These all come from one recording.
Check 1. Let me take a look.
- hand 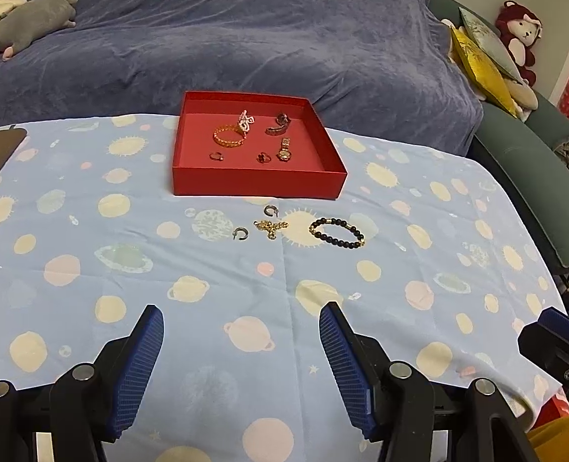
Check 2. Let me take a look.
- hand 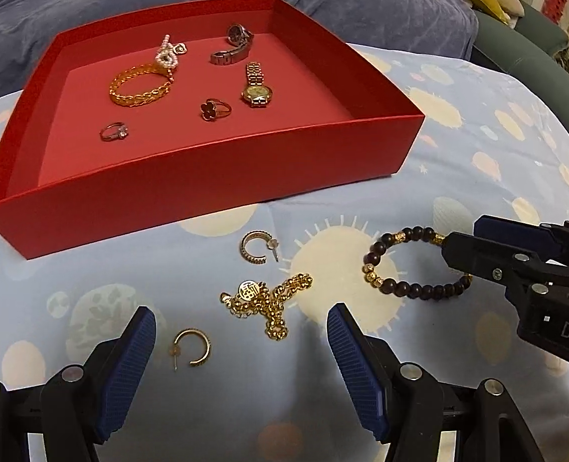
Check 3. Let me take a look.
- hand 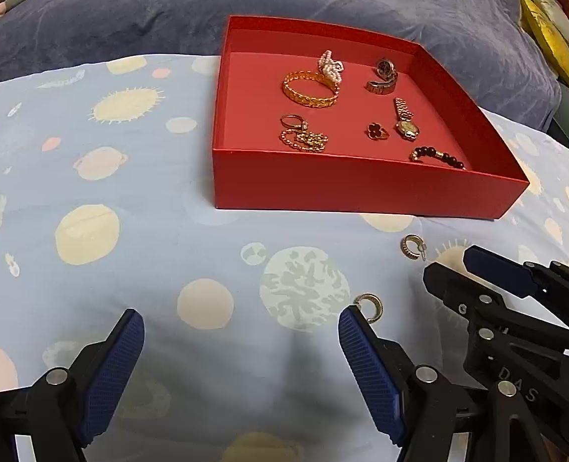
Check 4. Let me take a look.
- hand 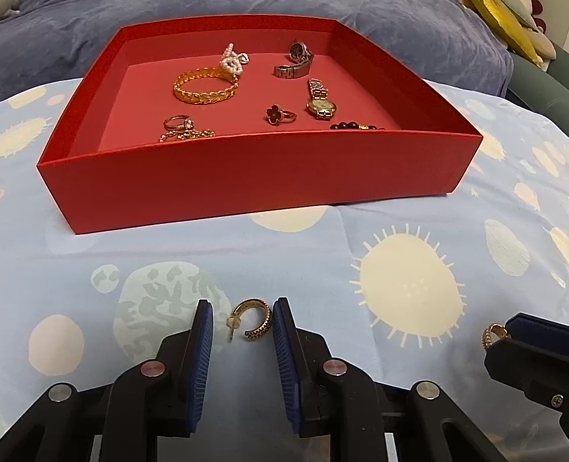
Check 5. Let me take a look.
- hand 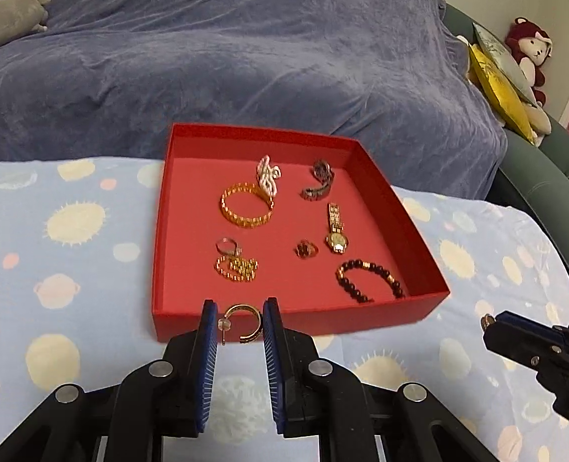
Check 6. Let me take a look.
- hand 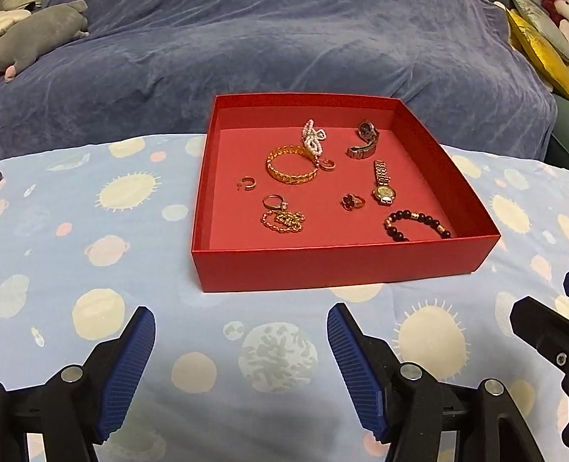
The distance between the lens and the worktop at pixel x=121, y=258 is twenty-three centimetres.
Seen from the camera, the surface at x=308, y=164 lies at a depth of thirty-three centimetres.
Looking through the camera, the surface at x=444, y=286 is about twenty-four centimetres away.
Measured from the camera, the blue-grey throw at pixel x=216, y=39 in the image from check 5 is seventy-seven centimetres away.
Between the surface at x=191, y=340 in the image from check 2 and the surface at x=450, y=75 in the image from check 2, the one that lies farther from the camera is the surface at x=450, y=75 in the image from check 2.
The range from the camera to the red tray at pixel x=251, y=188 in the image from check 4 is fifteen centimetres.
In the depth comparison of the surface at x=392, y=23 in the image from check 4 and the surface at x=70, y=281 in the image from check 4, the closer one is the surface at x=70, y=281 in the image from check 4.
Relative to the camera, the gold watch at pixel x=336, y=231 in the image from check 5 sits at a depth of thirty-three centimetres.
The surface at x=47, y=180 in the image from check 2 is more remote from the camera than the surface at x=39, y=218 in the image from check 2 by five centimetres.
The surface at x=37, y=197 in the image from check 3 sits seventeen centimetres from the camera.
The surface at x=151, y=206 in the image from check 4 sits fourteen centimetres from the camera.
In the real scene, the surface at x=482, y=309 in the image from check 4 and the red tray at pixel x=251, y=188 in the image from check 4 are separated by fourteen centimetres, point to point.
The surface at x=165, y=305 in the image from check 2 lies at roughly thirteen centimetres from the camera.
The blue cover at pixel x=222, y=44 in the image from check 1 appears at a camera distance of eighty-six centimetres.
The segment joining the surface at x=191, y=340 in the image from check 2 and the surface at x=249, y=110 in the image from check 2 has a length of seventeen centimetres.
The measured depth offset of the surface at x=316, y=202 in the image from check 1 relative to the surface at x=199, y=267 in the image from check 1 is eleven centimetres.
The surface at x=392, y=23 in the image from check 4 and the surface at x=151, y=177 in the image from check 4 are eighty-five centimetres apart.
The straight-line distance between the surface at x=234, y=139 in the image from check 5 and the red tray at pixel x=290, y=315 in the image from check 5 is twenty-four centimetres.
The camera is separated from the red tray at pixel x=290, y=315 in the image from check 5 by twenty centimetres.
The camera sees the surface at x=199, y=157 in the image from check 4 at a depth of twelve centimetres.
